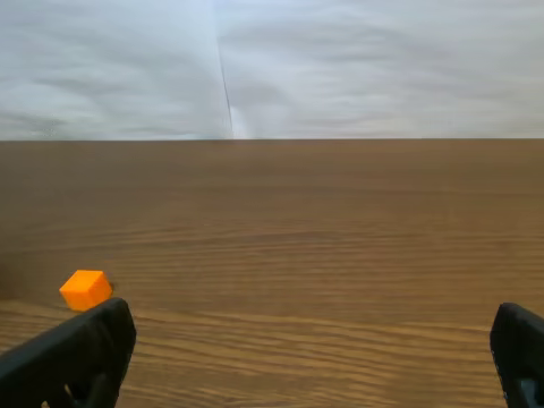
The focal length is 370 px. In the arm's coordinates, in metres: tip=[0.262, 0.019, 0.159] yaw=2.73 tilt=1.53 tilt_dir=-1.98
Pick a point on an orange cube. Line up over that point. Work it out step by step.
Orange cube: pixel (85, 288)
Where the gripper would land: below the picture
Offset right in the picture ≈ -0.210 m
Offset up in the picture ≈ 0.172 m
Picture right, in the arm's axes = (cos(yaw), sin(yaw)) = (cos(2.73), sin(2.73)) = (-0.916, 0.400)
Picture up, in the arm's axes = (-sin(yaw), cos(yaw)) = (-0.400, -0.916)
Move = offset right * picture right + offset up * picture up = -0.210 * (-0.916, 0.400) + 0.172 * (-0.400, -0.916) = (0.124, -0.242) m
Goal = tip + move = (0.262, 0.019) + (0.124, -0.242) = (0.386, -0.223) m
Length of the move = sqrt(0.124^2 + (-0.242)^2) = 0.272 m
Lined up to begin with (within 0.02 m)? 0.272 >= 0.02, so no
